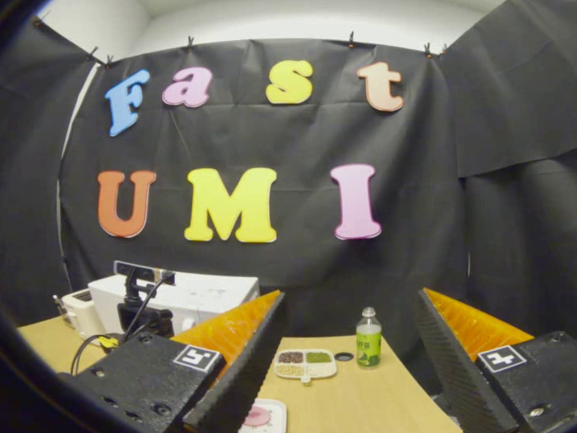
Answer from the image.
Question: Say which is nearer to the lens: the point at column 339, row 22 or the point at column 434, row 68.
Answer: It looks like the point at column 434, row 68 is nearer.

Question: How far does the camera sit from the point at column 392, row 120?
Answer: About 33.3 inches from the camera.

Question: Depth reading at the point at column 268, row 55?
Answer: It's 36.2 inches away.

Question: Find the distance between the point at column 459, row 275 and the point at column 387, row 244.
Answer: 12.8 inches

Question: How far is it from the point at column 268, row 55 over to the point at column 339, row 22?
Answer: They're about 19.7 inches apart.

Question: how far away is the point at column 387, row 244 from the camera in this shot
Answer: Somewhere near 33.0 inches.

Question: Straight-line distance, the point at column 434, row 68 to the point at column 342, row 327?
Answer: Estimated: 50.7 inches.

